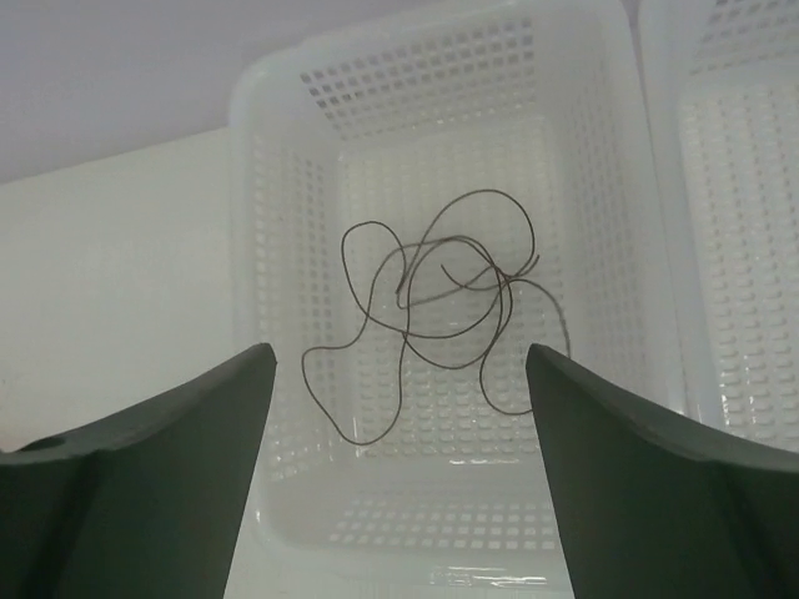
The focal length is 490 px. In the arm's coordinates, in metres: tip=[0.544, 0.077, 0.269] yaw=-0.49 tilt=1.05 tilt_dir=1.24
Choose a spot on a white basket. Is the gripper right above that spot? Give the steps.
White basket: at (390, 117)
Spot straight below the gripper: (486, 365)
Gap right in the image ≈ -0.071 m
Gap up in the image ≈ 0.203 m
Image right, in the arm's axes = (cos(yaw), sin(yaw)) = (cos(-0.49), sin(-0.49)) = (0.882, -0.471)
Image up, in the arm's axes = (-sin(yaw), cos(yaw)) = (0.471, 0.882)
Move = gap right × image right + gap up × image up = -0.071 × (0.882, -0.471) + 0.203 × (0.471, 0.882) = (0.033, 0.212) m
Target = tip + move = (0.544, 0.077) + (0.033, 0.212) = (0.577, 0.289) m
Length of the move = √(0.033² + 0.212²) = 0.215 m
Lined up (within 0.02 m)? 0.215 ≥ 0.02, so no
